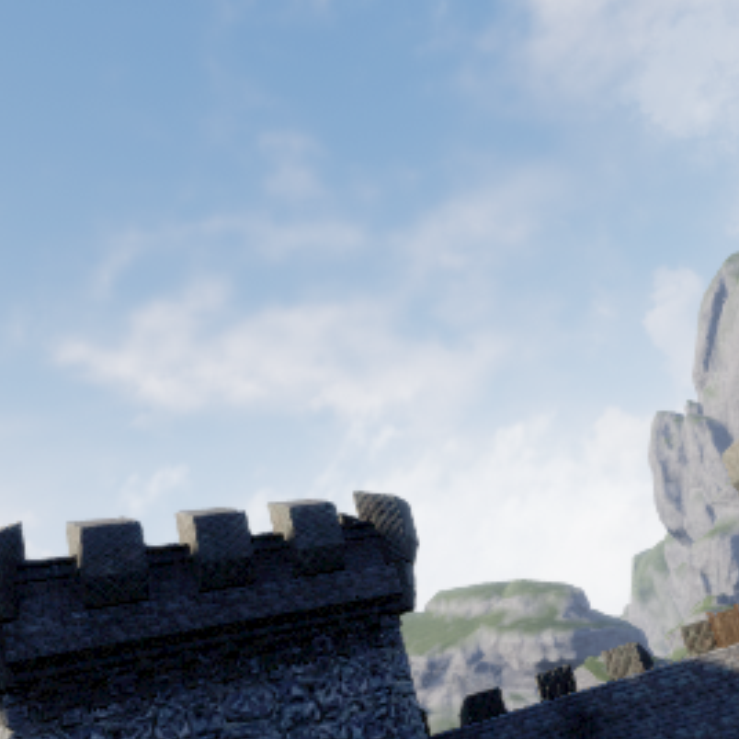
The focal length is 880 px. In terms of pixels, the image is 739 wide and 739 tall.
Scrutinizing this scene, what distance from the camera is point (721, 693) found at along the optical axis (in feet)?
79.4

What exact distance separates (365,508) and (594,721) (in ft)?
32.3

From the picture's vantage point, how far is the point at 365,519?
992 inches

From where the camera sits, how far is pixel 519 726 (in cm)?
2585

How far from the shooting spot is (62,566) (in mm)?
21106

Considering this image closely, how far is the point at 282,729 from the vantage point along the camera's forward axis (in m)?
21.8

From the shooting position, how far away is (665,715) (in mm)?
24896

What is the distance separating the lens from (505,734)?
84.2ft

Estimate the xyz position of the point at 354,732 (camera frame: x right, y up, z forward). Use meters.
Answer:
(-0.23, -9.37, 22.53)

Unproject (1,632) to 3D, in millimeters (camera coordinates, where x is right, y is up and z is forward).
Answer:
(-7546, -5647, 19865)

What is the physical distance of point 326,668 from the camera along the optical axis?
2301cm

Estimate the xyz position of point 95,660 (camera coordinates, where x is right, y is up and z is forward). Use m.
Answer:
(-5.88, -6.54, 20.51)

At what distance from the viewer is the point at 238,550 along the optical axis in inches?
883
